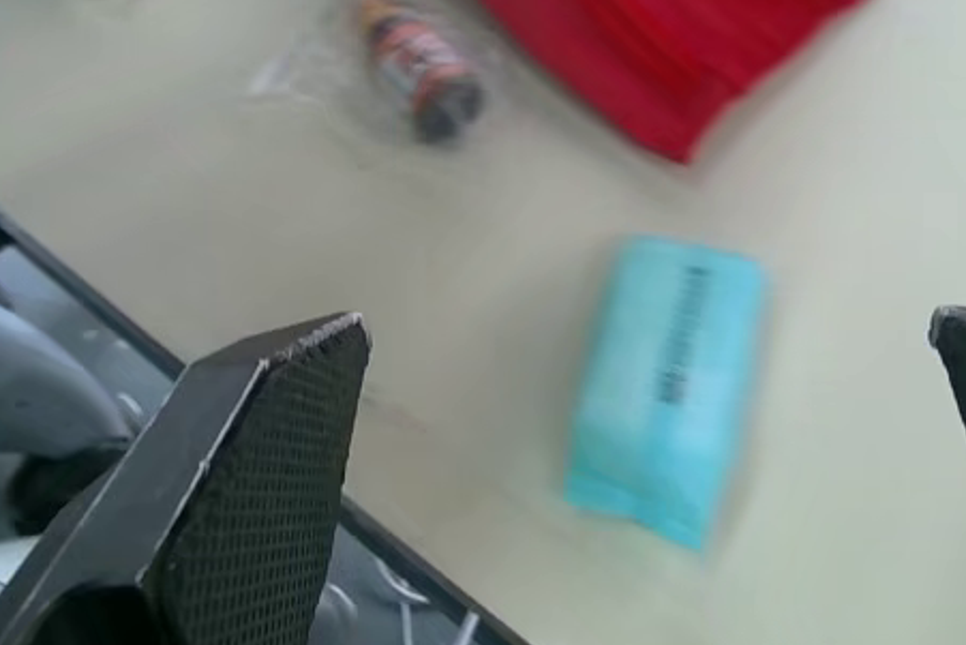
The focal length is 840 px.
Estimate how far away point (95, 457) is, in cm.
57.6
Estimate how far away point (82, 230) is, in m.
0.26
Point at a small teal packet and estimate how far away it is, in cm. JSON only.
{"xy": [660, 412], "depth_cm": 22.1}
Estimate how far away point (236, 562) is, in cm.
6.6
